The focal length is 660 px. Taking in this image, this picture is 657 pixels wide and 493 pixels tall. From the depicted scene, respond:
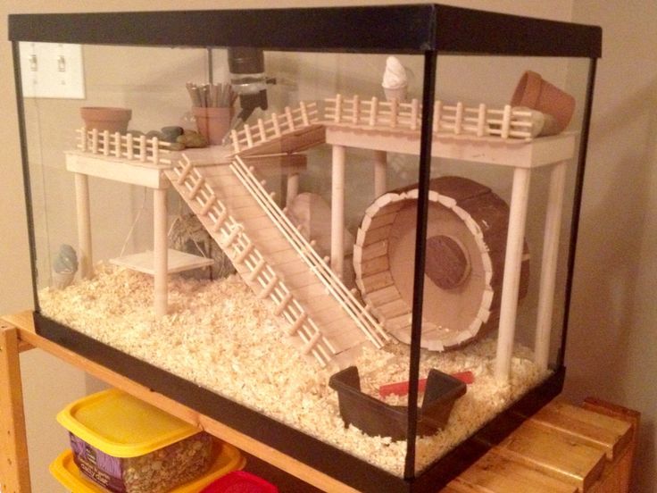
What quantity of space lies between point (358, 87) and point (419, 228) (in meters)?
0.23

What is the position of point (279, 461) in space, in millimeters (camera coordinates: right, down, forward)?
(-60, 266, 812)

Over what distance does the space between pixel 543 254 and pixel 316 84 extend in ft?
1.25

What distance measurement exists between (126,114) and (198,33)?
14.5 inches

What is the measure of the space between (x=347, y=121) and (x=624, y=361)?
61 cm

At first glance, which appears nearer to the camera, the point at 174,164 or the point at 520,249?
the point at 520,249

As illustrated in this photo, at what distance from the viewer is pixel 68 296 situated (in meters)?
1.17

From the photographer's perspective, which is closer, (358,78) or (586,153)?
(358,78)

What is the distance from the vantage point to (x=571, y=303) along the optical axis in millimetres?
1109

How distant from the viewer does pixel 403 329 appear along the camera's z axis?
0.78m

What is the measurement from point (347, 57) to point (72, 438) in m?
0.82

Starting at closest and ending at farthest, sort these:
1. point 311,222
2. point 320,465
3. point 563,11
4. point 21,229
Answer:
point 320,465 < point 311,222 < point 563,11 < point 21,229

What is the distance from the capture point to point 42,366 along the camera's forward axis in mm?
1480

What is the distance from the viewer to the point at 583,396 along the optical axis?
112cm

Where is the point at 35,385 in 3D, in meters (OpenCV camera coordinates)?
(-0.66, 0.31, 1.48)

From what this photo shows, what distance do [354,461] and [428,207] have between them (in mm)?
297

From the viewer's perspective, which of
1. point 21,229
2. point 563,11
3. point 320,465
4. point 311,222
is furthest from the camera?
point 21,229

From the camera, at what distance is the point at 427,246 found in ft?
2.33

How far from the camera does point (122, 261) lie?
1.16 metres

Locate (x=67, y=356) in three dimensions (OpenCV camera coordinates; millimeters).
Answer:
(-444, 187, 1114)

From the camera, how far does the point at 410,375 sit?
69 cm

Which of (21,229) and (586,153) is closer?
(586,153)

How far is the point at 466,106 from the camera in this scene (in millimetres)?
712
